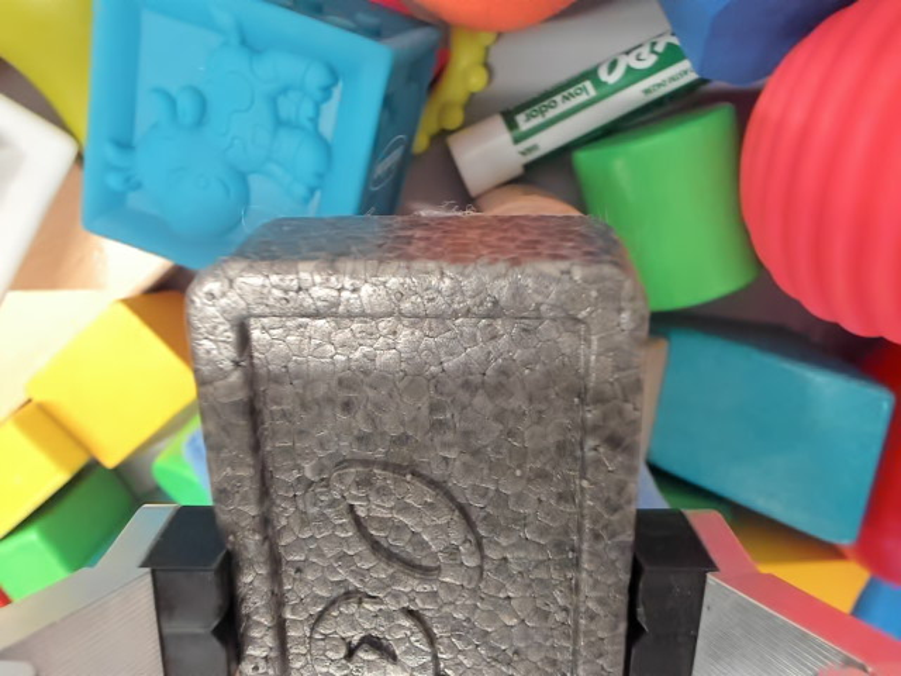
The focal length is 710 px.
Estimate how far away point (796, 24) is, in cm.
16.1
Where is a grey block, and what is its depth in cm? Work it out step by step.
Position in the image: (420, 383)
Edges: (209, 445), (637, 445)
Apparent size = 637 - 209 = 428 px
Actual size ≈ 5.2 cm
Depth = focal length · actual size / apparent size = 710 · 5.2 / 428 = 8.6 cm
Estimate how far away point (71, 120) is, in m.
0.177
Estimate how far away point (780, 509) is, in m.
0.196
